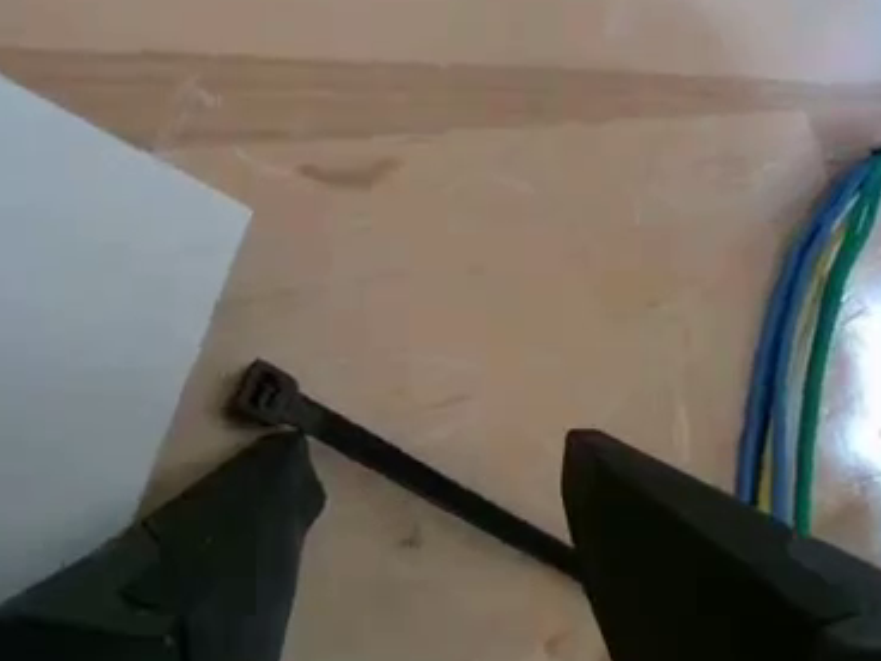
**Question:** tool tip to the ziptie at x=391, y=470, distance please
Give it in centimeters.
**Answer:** 0.4 centimeters

